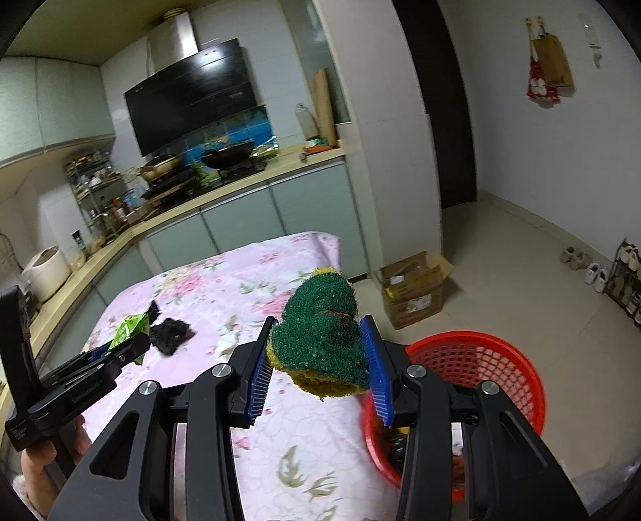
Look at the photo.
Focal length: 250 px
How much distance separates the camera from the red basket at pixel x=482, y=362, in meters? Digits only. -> 0.260
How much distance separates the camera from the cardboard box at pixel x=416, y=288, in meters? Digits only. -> 1.017
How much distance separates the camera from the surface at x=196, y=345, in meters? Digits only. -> 0.356
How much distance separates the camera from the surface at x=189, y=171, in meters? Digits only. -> 1.342
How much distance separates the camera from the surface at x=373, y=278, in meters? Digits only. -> 1.396
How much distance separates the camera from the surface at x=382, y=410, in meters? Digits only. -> 0.067
